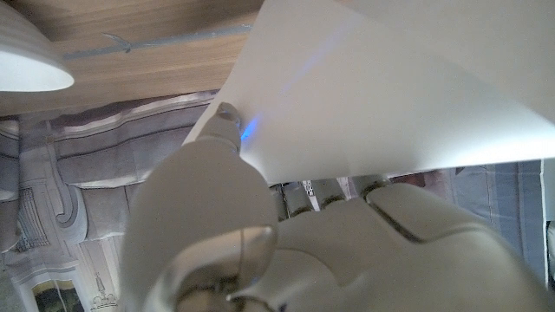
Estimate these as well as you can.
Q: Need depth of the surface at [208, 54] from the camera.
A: 34.1 cm or so.
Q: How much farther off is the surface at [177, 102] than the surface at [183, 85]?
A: Looks like 7.6 cm.
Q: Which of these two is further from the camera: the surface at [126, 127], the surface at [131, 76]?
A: The surface at [126, 127].
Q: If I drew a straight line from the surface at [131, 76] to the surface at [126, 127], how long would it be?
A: It comes to 25.7 cm.
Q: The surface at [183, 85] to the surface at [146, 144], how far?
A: 22.1 cm
